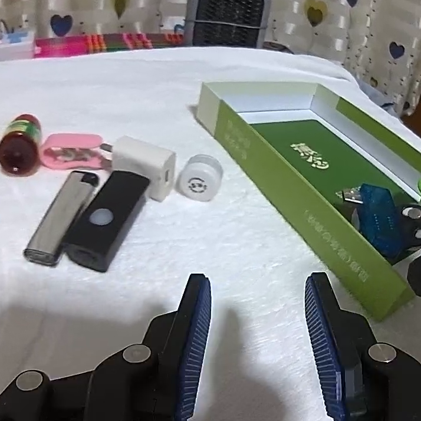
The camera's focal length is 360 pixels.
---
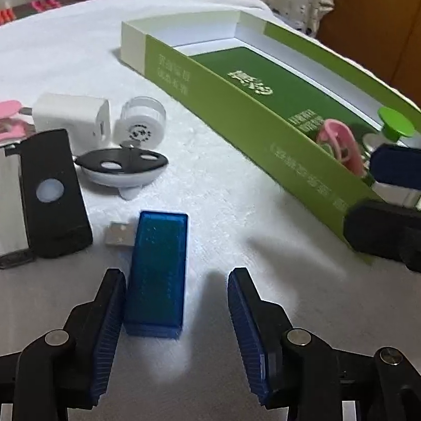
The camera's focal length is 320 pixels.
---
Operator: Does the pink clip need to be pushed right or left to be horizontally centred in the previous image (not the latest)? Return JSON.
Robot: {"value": "right"}
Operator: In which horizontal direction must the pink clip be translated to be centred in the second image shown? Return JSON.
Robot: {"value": "left"}
